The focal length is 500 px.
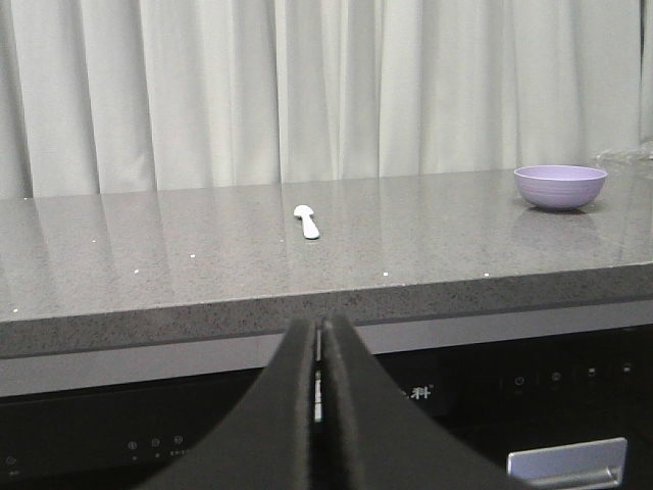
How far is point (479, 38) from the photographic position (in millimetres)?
1123

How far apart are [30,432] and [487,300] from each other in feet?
1.676

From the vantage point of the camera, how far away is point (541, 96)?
3.788 ft

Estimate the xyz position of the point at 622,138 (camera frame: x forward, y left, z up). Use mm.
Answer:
(1200, -728, 200)

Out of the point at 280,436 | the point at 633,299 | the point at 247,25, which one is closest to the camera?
the point at 280,436

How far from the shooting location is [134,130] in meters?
1.091

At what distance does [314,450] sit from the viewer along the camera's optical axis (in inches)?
3.01

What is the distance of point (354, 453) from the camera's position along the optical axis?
0.065m

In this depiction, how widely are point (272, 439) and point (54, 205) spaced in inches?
42.15

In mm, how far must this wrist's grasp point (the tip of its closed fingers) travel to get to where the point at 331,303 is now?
413

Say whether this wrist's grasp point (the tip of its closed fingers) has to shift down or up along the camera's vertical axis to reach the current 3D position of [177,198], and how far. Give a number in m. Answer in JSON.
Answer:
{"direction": "up", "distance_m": 0.080}

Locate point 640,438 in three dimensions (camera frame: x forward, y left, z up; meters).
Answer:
(0.621, -0.400, -0.266)

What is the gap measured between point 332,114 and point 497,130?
1.282 ft

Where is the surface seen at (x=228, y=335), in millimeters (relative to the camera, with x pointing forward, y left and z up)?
(548, 95, -122)

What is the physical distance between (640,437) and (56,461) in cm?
68.6

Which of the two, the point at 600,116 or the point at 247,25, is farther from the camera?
the point at 600,116

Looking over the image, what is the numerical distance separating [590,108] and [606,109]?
41 millimetres

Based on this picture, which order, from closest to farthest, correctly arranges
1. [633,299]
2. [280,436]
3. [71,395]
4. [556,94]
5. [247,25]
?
[280,436] < [71,395] < [633,299] < [247,25] < [556,94]

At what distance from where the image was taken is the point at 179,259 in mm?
660

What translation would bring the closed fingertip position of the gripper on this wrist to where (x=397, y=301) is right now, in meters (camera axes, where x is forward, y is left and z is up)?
(0.416, -0.088, -0.054)

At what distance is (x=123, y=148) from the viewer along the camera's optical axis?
1.095 metres

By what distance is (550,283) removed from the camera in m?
0.552

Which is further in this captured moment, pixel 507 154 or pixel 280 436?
pixel 507 154

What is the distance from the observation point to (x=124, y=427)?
1.822ft

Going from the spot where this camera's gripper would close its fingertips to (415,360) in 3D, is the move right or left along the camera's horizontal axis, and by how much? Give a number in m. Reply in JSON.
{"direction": "right", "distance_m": 0.112}

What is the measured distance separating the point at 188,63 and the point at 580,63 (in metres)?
0.876

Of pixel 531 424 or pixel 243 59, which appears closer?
pixel 531 424
